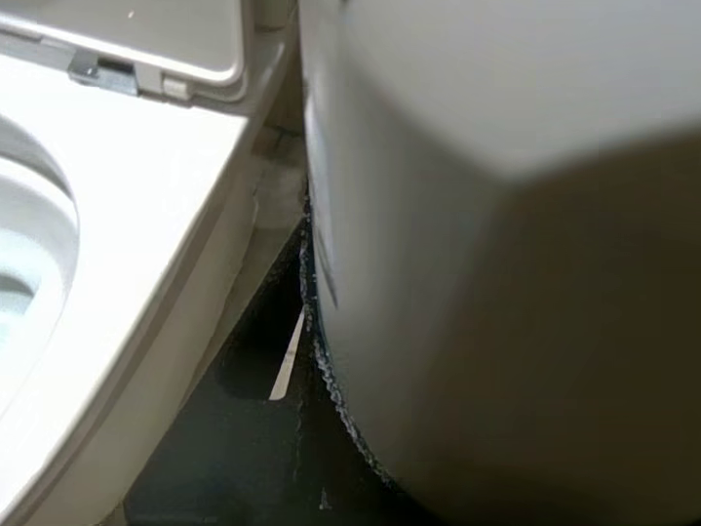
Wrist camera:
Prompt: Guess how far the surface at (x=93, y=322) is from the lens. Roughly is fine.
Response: 44 cm.

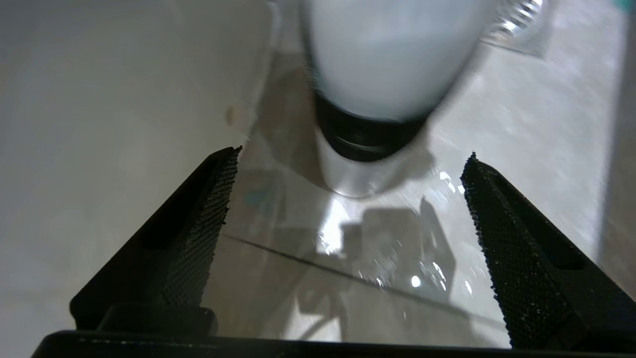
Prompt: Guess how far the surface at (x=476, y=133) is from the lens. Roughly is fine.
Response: 30 cm.

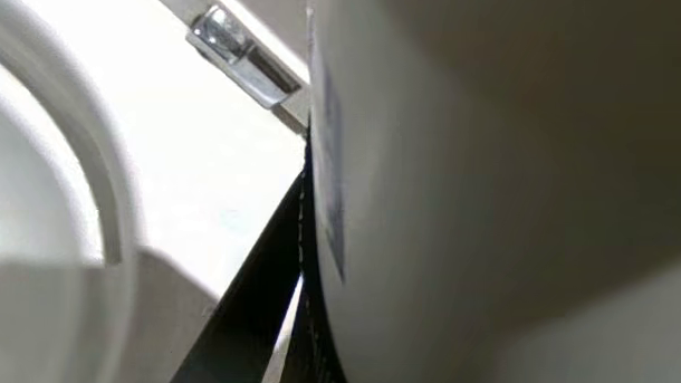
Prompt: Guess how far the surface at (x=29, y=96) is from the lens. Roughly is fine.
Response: 40 cm.

